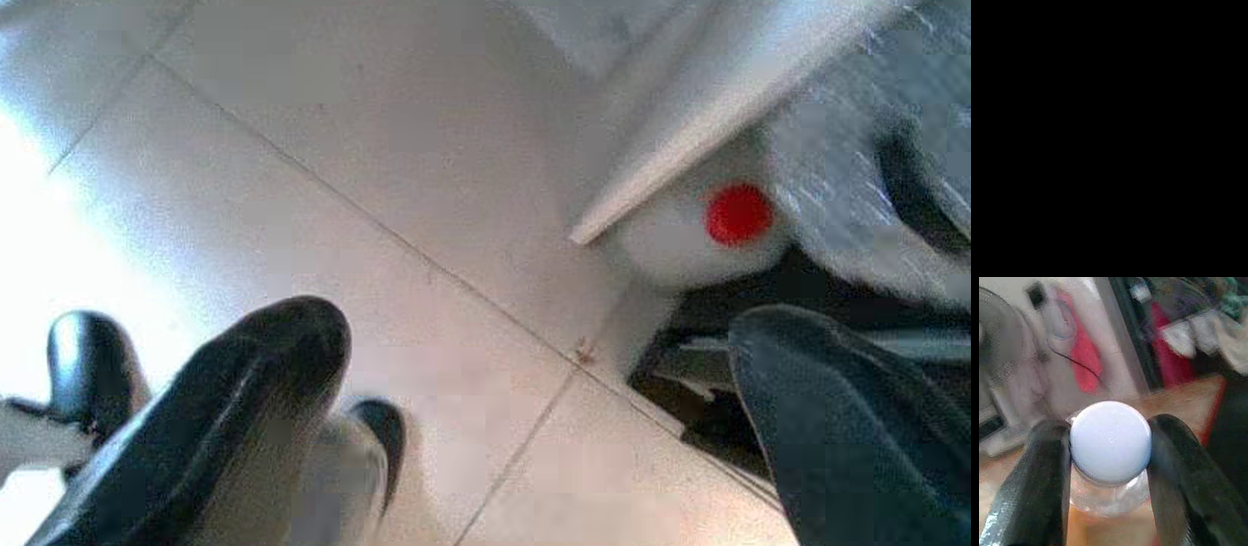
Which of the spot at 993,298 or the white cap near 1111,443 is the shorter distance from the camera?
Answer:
Pretty sure it's the white cap near 1111,443.
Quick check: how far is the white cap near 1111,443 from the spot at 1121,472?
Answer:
About 1.0 centimetres.
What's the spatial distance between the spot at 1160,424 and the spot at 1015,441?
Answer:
Estimated: 85.4 centimetres.
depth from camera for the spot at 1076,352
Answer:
The spot at 1076,352 sits about 102.6 centimetres away.
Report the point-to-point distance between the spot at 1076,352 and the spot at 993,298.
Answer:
Straight line: 33.6 centimetres.
